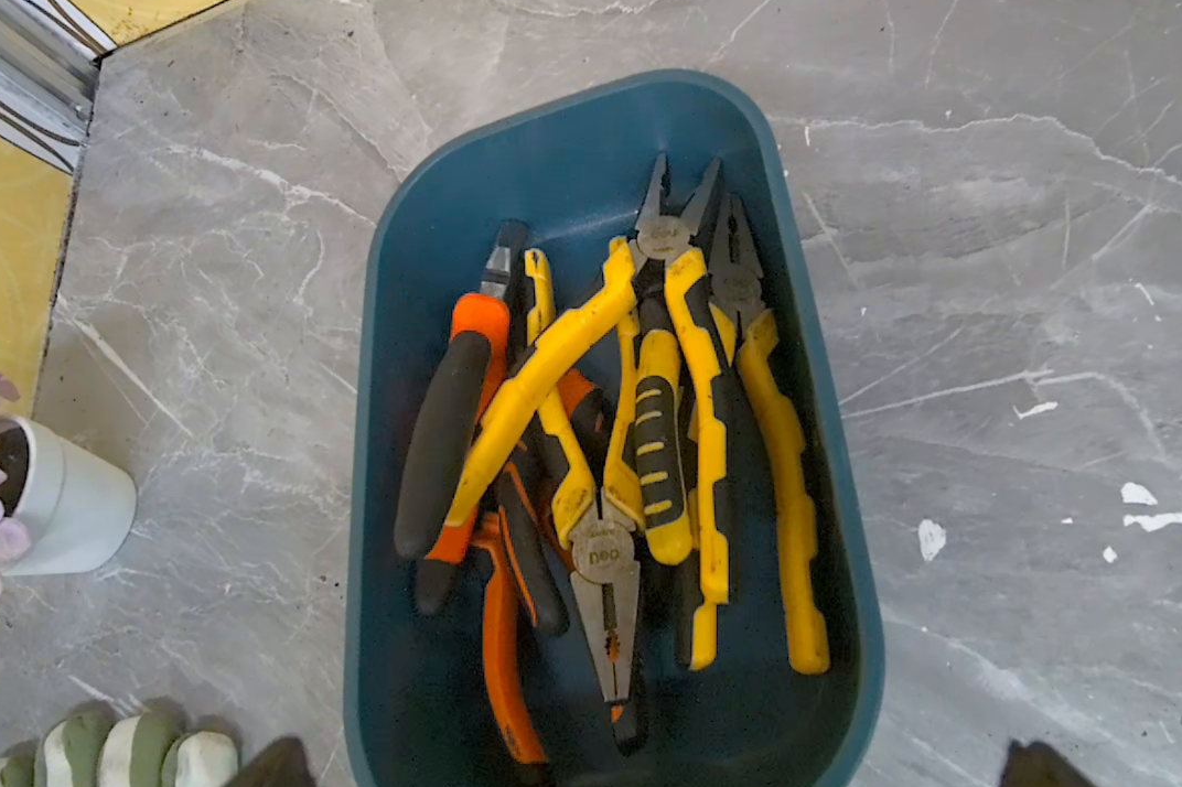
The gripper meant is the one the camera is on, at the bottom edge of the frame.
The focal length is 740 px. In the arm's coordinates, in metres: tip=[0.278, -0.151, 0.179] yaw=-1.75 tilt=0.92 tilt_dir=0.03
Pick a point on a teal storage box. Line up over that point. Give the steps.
Teal storage box: at (751, 754)
Spot straight below the gripper: (785, 744)
Error right in the image ≈ -0.012 m
Error up in the image ≈ -0.003 m
Image right, in the arm's axes = (cos(yaw), sin(yaw)) = (cos(-1.75), sin(-1.75)) = (-0.178, -0.984)
Image up, in the arm's axes = (-sin(yaw), cos(yaw)) = (0.984, -0.178)
Move = error right · image right + error up · image up = -0.012 · (-0.178, -0.984) + (-0.003) · (0.984, -0.178) = (-0.001, 0.012) m
Target = tip + move = (0.278, -0.151) + (-0.001, 0.012) = (0.277, -0.139) m
Distance to move = √((-0.001)² + 0.012²) = 0.012 m
Lined up already (within 0.02 m)? 0.012 < 0.02, so yes
